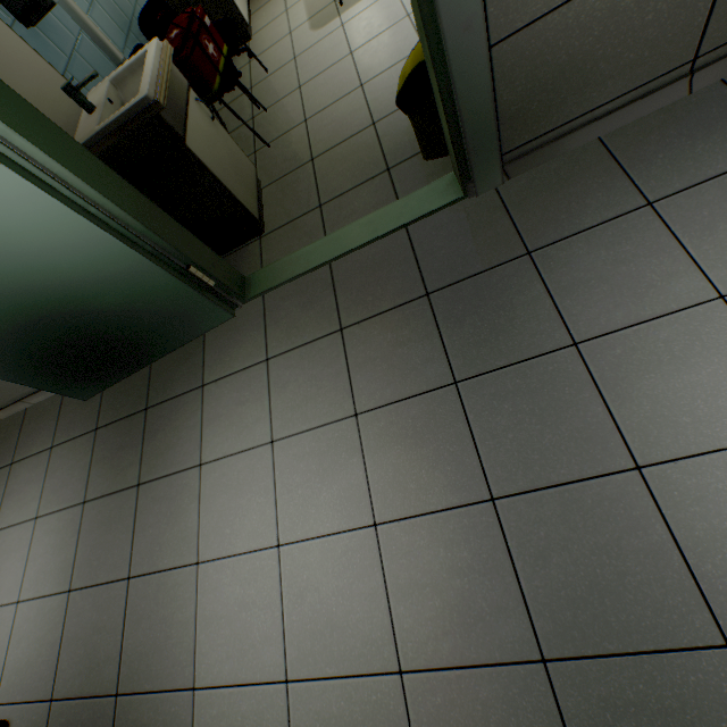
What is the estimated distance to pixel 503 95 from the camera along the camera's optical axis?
1538 millimetres

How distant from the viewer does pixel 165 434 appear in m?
2.29

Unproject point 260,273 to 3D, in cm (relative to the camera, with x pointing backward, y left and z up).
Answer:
(-242, 68, 60)

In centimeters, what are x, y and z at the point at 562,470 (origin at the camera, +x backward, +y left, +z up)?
(-134, -74, -40)

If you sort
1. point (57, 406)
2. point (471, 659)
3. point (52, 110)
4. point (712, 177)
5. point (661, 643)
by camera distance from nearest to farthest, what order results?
point (661, 643) → point (471, 659) → point (712, 177) → point (52, 110) → point (57, 406)

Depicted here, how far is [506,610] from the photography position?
4.15 feet

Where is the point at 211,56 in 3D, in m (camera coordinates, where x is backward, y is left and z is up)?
(-2.58, 1.08, 2.18)

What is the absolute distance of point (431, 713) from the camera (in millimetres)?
1250

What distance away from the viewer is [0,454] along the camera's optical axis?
119 inches

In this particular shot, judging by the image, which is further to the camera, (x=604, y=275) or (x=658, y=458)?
(x=604, y=275)

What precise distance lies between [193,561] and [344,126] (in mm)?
2957

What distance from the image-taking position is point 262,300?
2357mm

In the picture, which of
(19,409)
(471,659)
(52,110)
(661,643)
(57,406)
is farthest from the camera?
(19,409)

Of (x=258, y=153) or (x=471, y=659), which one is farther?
(x=258, y=153)

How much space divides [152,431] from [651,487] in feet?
8.50

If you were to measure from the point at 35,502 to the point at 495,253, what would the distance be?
346 centimetres

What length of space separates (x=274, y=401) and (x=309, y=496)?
57 centimetres

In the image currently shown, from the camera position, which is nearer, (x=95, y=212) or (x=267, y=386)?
(x=95, y=212)

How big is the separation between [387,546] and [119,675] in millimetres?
1569

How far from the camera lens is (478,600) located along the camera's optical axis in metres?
1.31

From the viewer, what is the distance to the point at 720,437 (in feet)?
3.91

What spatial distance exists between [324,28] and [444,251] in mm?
2954

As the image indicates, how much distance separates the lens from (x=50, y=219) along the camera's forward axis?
1.55 metres
